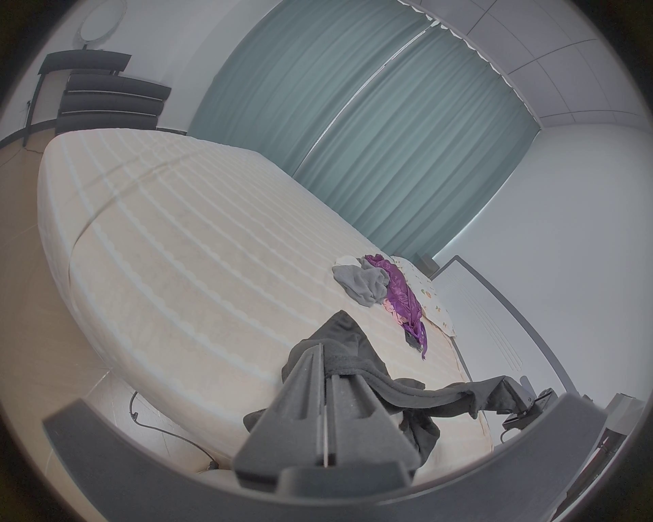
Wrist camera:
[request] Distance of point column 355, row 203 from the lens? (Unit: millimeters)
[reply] 1654
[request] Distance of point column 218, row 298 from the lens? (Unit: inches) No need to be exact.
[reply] 11
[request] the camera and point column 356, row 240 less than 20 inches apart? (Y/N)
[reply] N
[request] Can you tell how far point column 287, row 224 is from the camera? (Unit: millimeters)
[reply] 657
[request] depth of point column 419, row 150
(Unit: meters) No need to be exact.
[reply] 1.35
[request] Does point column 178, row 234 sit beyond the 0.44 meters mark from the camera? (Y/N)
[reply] N
